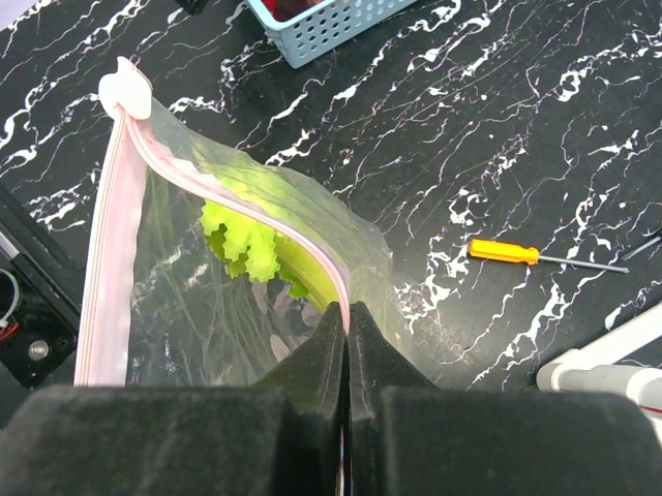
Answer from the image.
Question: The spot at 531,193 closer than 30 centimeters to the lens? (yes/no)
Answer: no

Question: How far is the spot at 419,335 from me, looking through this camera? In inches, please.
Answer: 17.5 inches

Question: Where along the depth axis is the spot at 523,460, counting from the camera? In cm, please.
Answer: 3.0 centimeters

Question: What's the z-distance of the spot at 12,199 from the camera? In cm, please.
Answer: 52.1 centimeters

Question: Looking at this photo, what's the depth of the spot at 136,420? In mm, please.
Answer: 33 millimeters

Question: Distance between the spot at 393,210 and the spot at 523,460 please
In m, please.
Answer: 0.454 meters

